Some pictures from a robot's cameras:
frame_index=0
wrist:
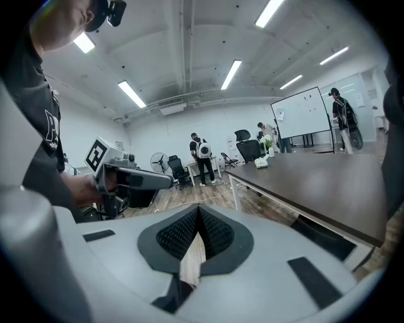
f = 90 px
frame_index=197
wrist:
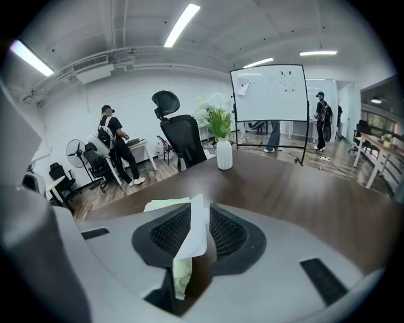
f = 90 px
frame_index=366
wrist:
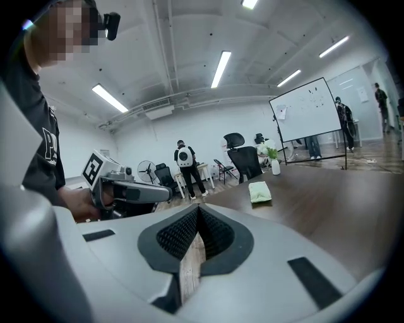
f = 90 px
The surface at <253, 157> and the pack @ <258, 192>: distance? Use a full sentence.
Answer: The straight-line distance between the surface at <253, 157> and the pack @ <258, 192> is 69 centimetres.
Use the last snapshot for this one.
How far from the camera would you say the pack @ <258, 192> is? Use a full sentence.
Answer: The range from the camera to the pack @ <258, 192> is 44 centimetres.
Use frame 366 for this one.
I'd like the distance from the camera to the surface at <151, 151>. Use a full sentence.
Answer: The distance between the lens and the surface at <151, 151> is 340 centimetres.
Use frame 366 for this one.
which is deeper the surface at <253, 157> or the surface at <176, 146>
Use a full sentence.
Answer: Of the surface at <253, 157> and the surface at <176, 146>, the one sitting further away is the surface at <176, 146>.
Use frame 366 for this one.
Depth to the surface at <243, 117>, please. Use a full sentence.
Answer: Seen from the camera, the surface at <243, 117> lies at a depth of 384 centimetres.
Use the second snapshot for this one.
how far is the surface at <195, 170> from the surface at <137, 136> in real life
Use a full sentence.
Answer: As the crow flies, the surface at <137, 136> to the surface at <195, 170> is 293 centimetres.
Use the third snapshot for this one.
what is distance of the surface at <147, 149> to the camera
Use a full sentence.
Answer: Measured from the camera, the surface at <147, 149> is 338 centimetres away.
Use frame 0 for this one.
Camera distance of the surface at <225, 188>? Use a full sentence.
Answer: The camera is separated from the surface at <225, 188> by 231 centimetres.
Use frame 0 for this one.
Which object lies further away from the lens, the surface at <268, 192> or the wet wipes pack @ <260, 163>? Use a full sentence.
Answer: Of the surface at <268, 192> and the wet wipes pack @ <260, 163>, the one sitting further away is the wet wipes pack @ <260, 163>.
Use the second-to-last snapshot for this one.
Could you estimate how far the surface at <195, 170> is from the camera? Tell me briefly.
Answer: The surface at <195, 170> sits 41 centimetres from the camera.
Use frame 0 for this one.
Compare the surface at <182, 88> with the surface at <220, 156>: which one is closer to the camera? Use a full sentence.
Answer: From the camera's viewpoint, the closer of the surface at <182, 88> and the surface at <220, 156> is the surface at <182, 88>.
